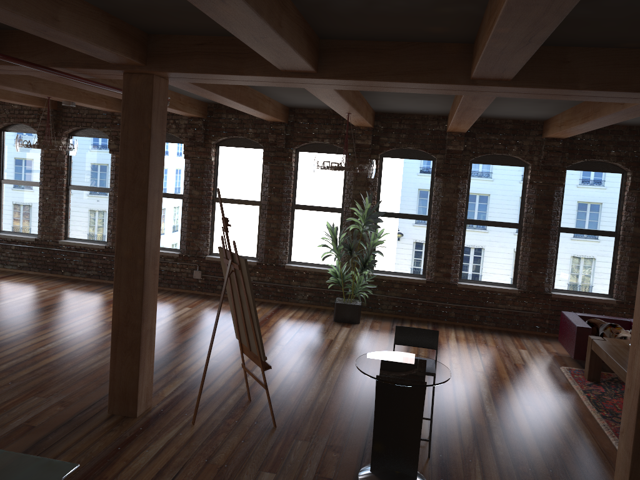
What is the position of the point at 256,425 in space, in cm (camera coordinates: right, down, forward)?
(-58, 193, 506)

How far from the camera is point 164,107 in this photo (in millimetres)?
5017

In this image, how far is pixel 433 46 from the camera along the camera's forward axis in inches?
166

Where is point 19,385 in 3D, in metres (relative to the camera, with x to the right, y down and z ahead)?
(-3.01, 1.71, 5.54)

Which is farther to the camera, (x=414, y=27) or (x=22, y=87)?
(x=22, y=87)

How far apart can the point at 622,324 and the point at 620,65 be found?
16.5ft

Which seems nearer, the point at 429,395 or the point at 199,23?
the point at 199,23

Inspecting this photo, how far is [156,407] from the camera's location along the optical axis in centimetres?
528

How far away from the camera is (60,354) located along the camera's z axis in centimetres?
646

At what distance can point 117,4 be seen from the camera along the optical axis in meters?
3.81

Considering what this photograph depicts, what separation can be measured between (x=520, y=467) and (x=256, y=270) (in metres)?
5.91

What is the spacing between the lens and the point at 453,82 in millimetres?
4200

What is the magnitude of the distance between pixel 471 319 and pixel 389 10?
668 cm

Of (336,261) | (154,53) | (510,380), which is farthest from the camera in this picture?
(336,261)

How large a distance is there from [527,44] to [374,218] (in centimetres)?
651

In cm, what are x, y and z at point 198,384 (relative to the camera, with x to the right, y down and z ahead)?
(-129, 181, 589)

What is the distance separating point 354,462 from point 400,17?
3.45 m

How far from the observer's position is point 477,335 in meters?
8.60

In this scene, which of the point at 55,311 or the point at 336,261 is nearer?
the point at 55,311

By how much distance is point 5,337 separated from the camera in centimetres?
692

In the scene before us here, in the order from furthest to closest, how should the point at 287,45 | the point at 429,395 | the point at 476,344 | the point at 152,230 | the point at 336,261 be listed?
the point at 336,261 → the point at 476,344 → the point at 429,395 → the point at 152,230 → the point at 287,45

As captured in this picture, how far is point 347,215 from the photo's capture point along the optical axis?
30.9 ft

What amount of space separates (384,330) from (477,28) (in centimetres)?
564
